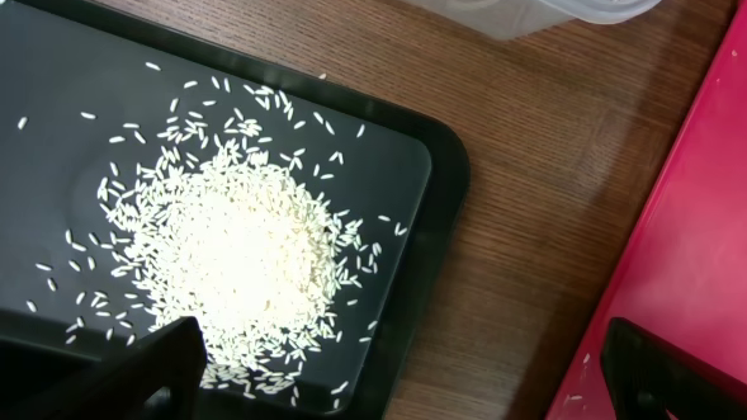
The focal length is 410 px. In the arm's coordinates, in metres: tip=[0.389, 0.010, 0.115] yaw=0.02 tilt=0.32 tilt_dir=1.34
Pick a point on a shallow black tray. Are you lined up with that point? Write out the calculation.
Shallow black tray: pixel (23, 330)
Where the gripper would land: (385, 222)
Error right in the picture: about -0.187 m
Error up in the picture: about -0.055 m
Picture right, in the arm's axes = (cos(yaw), sin(yaw)) = (cos(0.02), sin(0.02)) = (1.000, 0.020)
Picture up, in the arm's axes = (-sin(yaw), cos(yaw)) = (-0.020, 1.000)
Move = error right * picture right + error up * picture up = -0.187 * (1.000, 0.020) + (-0.055) * (-0.020, 1.000) = (-0.186, -0.059) m
Target = tip + move = (0.389, 0.010) + (-0.186, -0.059) = (0.203, -0.049) m
Distance to move = sqrt((-0.186)^2 + (-0.059)^2) = 0.195 m
Lined up (within 0.02 m)? 0.195 >= 0.02, so no
